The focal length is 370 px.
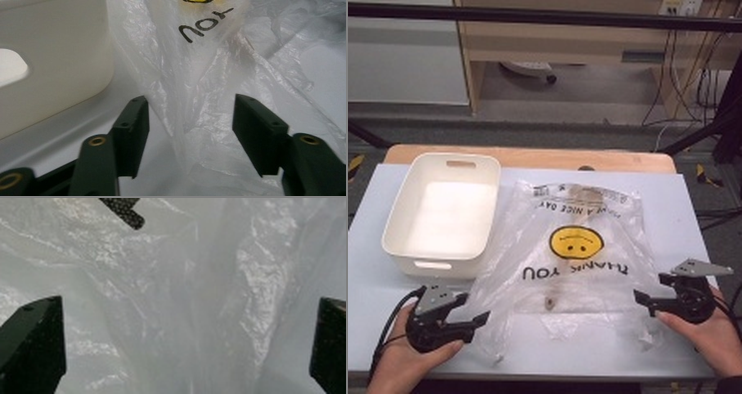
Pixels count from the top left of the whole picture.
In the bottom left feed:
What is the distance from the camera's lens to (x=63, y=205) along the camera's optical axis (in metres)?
0.169

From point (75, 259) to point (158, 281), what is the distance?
0.135 ft

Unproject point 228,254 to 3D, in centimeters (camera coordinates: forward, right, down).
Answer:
(14.1, 2.1, -1.6)

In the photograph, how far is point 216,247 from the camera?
5.72 inches

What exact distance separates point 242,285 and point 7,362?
3.38 inches

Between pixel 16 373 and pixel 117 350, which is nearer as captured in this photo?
pixel 16 373

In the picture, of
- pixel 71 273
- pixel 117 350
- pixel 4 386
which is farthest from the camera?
pixel 71 273

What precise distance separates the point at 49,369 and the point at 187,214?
0.323ft

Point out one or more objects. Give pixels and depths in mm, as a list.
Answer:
- bag [193,362]: 127 mm

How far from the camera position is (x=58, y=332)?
9.1cm

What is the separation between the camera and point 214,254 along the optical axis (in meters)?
0.143

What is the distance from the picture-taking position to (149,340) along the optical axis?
121 millimetres

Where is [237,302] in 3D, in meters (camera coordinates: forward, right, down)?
(0.125, 0.021, 0.002)

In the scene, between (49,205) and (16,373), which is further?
(49,205)

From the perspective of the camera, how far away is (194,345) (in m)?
0.120

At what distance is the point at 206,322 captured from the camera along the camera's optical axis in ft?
0.400

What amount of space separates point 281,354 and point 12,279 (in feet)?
0.372

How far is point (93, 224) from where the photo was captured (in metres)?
0.163
